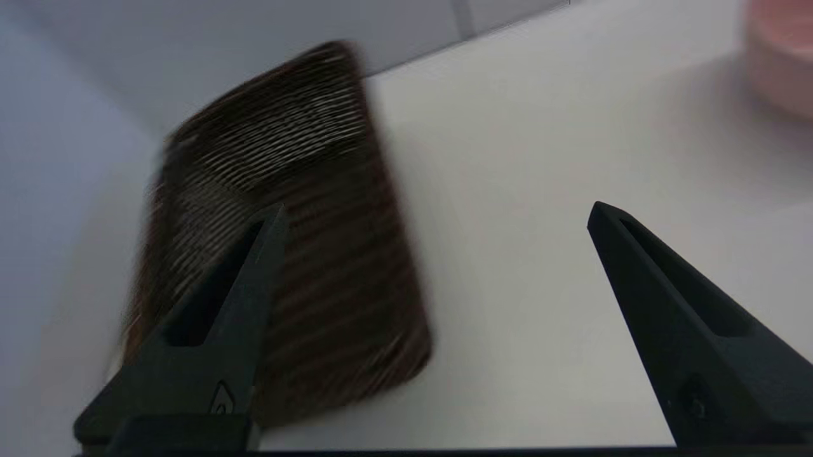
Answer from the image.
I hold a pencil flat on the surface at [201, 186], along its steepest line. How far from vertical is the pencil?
12 degrees.
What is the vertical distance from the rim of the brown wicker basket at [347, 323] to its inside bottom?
0.098 meters.
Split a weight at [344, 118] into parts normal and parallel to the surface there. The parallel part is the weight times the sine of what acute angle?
81 degrees.
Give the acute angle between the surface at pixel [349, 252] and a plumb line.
89 degrees.
